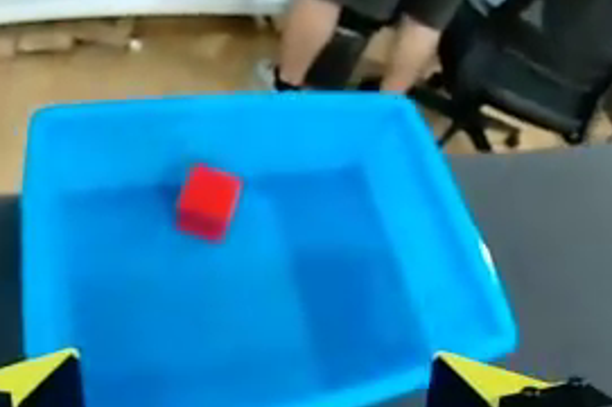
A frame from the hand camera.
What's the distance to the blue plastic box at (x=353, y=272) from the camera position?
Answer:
About 29.2 cm
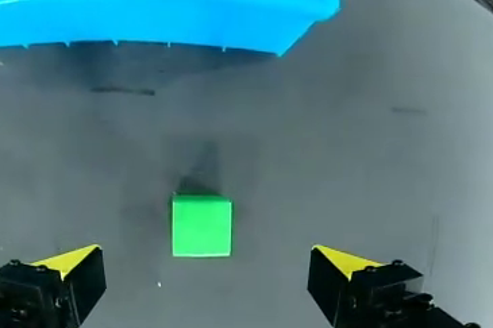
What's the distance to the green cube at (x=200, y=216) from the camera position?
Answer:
About 13.6 cm
